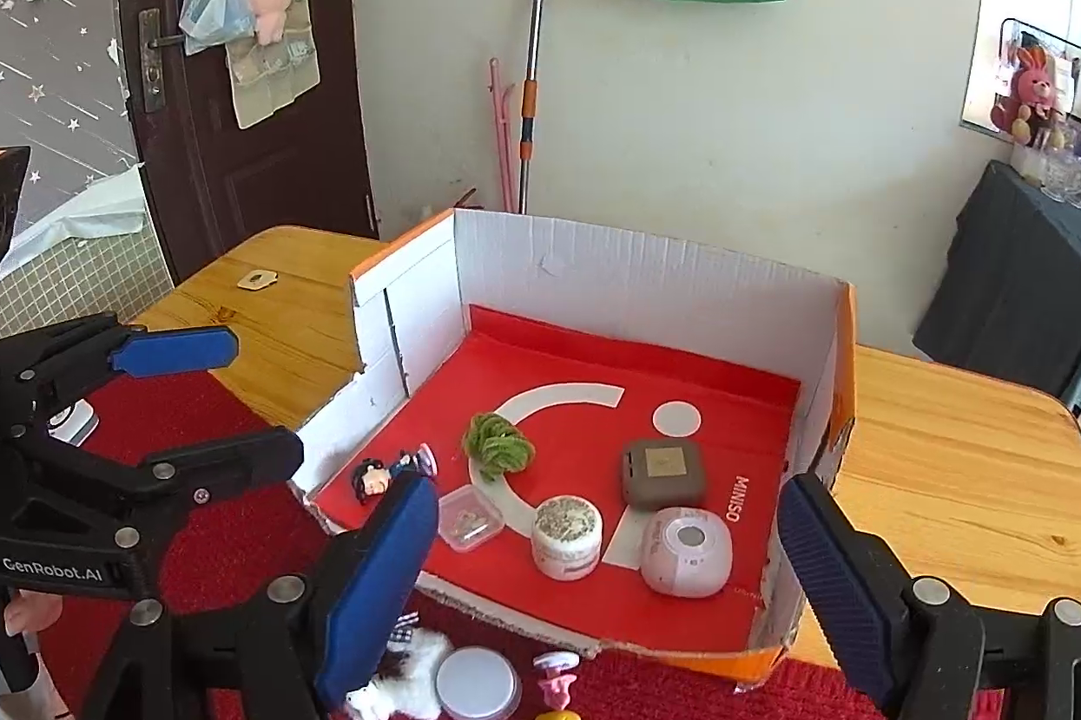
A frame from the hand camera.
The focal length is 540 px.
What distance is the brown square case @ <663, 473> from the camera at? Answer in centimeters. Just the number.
29.4
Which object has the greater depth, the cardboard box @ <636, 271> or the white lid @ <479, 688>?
cardboard box
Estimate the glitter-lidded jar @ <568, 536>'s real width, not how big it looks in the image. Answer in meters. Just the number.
0.034
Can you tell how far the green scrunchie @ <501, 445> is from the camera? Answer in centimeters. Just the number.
29.6
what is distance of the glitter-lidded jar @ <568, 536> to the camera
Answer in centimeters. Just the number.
24.3
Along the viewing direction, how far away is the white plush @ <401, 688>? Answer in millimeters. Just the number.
190
